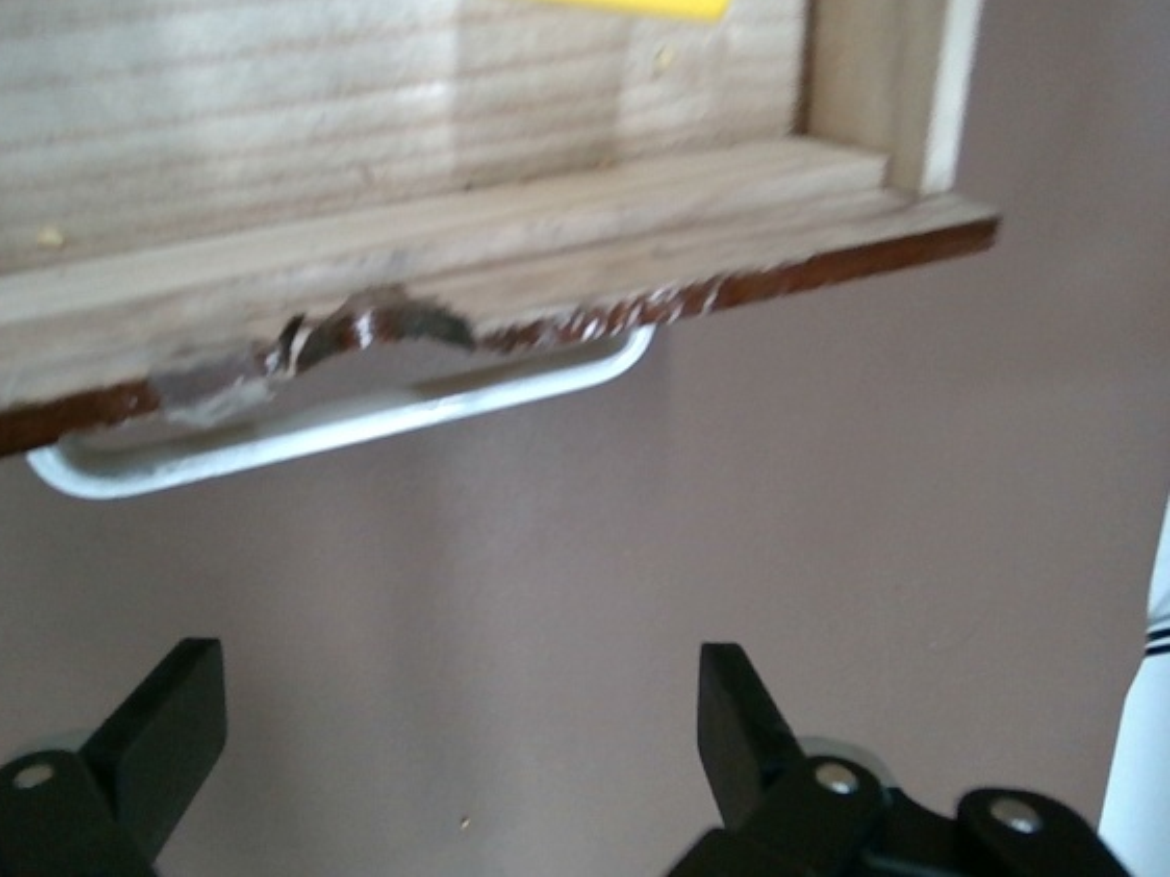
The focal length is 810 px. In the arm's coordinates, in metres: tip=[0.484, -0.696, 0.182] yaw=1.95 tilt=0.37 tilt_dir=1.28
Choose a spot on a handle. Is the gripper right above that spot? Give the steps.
Handle: at (75, 469)
Where the gripper would land: (352, 399)
Offset right in the image ≈ -0.078 m
Offset up in the image ≈ 0.033 m, after correcting for the viewing angle (in raw pixels, the point is below the landing spot)
Image right, in the arm's axes = (cos(yaw), sin(yaw)) = (cos(1.95), sin(1.95)) = (-0.370, 0.929)
Image up, in the arm's axes = (-sin(yaw), cos(yaw)) = (-0.929, -0.370)
Move = offset right * image right + offset up * image up = -0.078 * (-0.370, 0.929) + 0.033 * (-0.929, -0.370) = (-0.002, -0.085) m
New position = tip + move = (0.484, -0.696) + (-0.002, -0.085) = (0.482, -0.781) m
Length of the move = sqrt((-0.002)^2 + (-0.085)^2) = 0.085 m
Lined up (within 0.02 m)? 0.085 >= 0.02, so no
